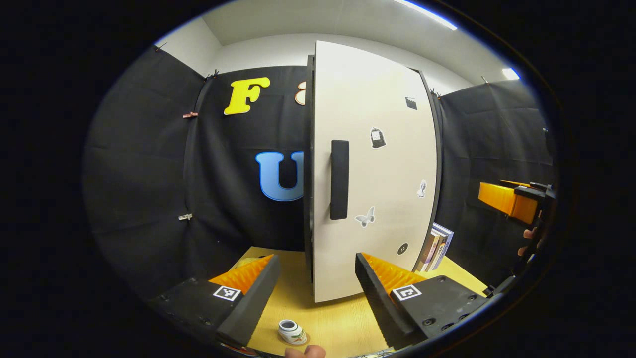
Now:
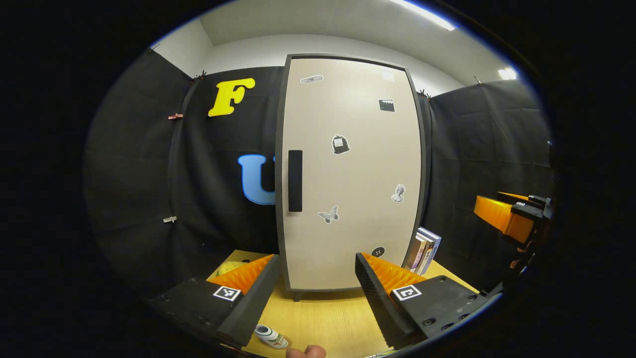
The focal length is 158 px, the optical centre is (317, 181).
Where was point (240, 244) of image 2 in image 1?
[257, 241]
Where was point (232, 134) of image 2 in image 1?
[249, 132]
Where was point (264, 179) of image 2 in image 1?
[282, 176]
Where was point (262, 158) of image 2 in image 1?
[279, 156]
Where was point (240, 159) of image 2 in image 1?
[258, 156]
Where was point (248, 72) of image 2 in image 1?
[262, 71]
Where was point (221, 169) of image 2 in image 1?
[239, 166]
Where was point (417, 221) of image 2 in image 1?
[432, 216]
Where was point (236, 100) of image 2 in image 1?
[252, 99]
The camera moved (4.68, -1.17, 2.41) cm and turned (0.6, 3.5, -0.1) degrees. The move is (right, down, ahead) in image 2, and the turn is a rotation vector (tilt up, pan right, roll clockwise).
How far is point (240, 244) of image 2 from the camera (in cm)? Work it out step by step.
In image 1: (257, 241)
Lens distortion: too large to triangulate
Estimated depth ≈ 87.9 cm
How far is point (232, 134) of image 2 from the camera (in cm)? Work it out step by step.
In image 1: (249, 132)
Lens distortion: too large to triangulate
Estimated depth ≈ 80.0 cm
